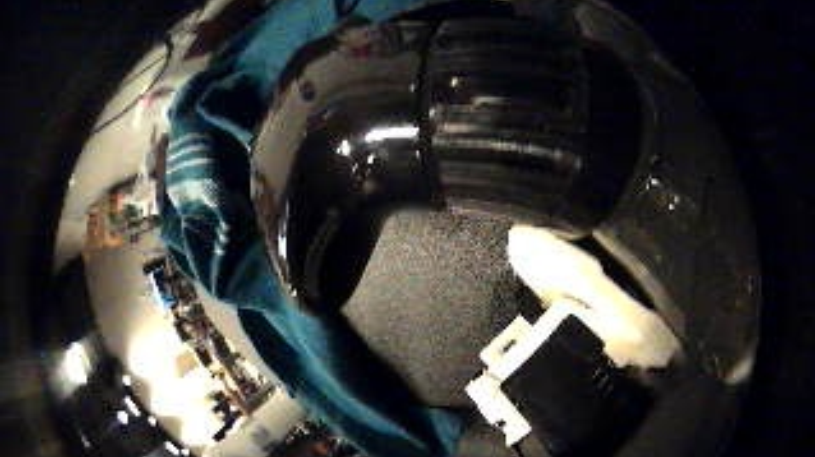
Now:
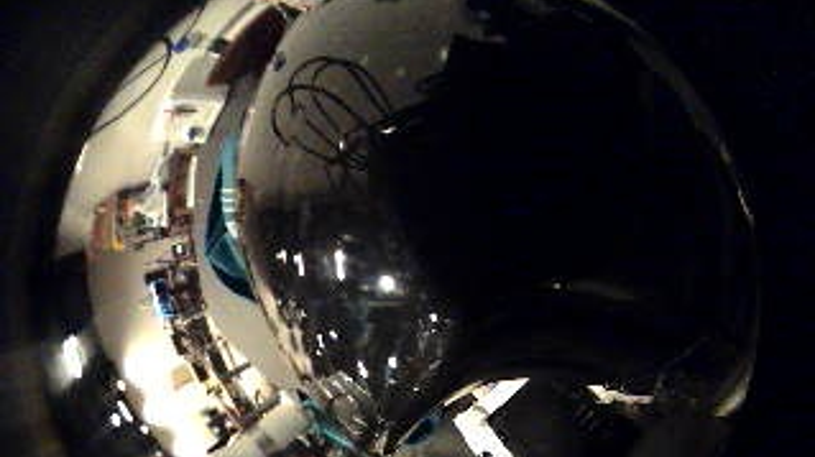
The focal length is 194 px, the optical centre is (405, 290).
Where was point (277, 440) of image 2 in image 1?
[273, 432]
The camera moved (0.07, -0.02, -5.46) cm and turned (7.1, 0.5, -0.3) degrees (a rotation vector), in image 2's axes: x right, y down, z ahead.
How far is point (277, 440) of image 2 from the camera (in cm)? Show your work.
In image 1: (273, 432)
Lens distortion: too large to triangulate
Estimated depth: about 33.9 cm
